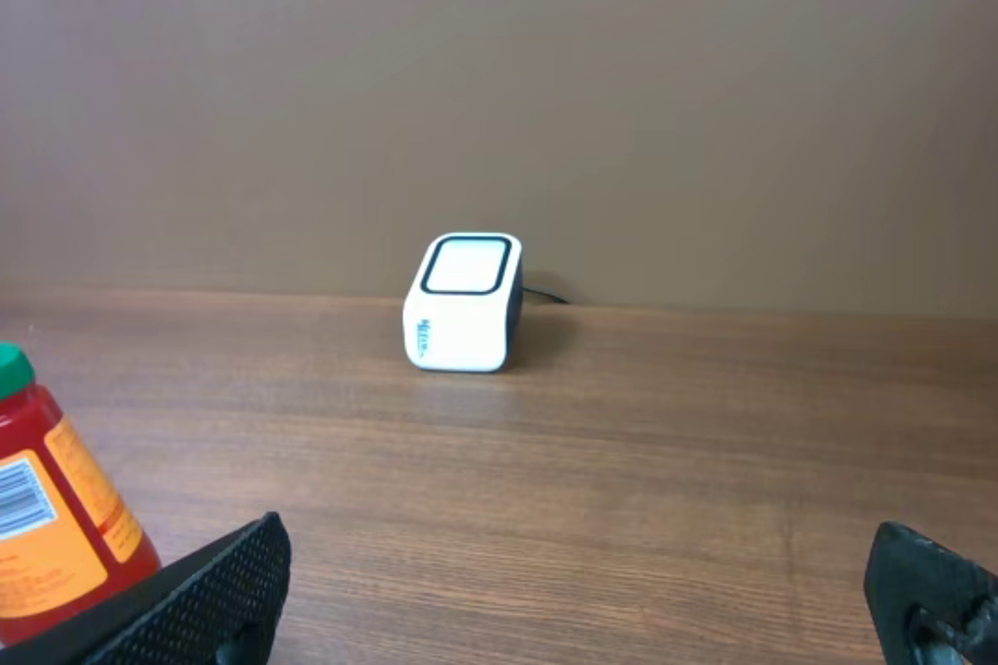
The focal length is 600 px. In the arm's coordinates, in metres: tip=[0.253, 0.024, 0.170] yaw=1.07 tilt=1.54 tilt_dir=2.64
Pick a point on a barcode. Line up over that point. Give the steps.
Barcode: pixel (32, 514)
Where the gripper would land: below the picture
Gap right in the picture ~ -0.220 m
Gap up in the picture ~ 0.110 m
Picture right, in the arm's axes = (cos(yaw), sin(yaw)) = (cos(1.07), sin(1.07)) = (0.480, 0.877)
Picture up, in the arm's axes = (-sin(yaw), cos(yaw)) = (-0.877, 0.480)
Move = gap right * picture right + gap up * picture up = -0.220 * (0.480, 0.877) + 0.110 * (-0.877, 0.480) = (-0.202, -0.140) m
Goal = tip + move = (0.253, 0.024) + (-0.202, -0.140) = (0.051, -0.116) m
Distance to move = sqrt((-0.202)**2 + (-0.140)**2) = 0.246 m
Lined up before the move (within 0.02 m)? 0.246 >= 0.02, so no
